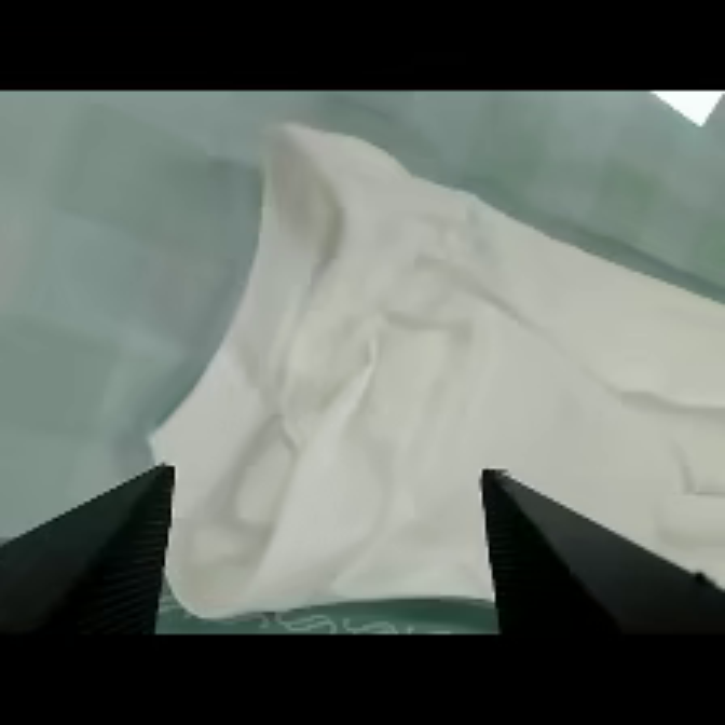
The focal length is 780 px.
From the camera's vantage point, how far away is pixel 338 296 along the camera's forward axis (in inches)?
12.57

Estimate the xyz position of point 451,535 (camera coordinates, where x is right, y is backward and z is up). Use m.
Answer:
(0.055, -0.375, -0.078)

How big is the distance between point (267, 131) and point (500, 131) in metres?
0.113

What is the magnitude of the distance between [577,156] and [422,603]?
0.227 metres

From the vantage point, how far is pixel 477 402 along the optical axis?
37.0cm

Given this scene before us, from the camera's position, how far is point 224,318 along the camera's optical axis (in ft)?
0.994

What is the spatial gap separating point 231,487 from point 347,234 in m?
0.112

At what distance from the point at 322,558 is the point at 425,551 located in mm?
59

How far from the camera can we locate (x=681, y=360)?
1.431 ft

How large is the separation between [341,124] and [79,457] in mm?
165

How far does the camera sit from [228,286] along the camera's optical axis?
0.301 metres

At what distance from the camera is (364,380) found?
33.5 centimetres

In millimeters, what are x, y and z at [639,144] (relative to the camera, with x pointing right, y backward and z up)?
(150, -388, 116)

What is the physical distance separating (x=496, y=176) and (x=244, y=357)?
14.4cm

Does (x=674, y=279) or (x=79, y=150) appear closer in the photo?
(x=79, y=150)

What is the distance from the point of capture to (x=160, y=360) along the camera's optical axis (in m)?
0.294

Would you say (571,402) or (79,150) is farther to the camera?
(571,402)

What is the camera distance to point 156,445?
0.295 m

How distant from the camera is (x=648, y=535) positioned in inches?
17.39

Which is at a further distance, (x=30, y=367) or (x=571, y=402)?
(x=571, y=402)

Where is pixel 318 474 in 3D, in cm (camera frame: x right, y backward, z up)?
(-0.8, -32.9, -4.2)
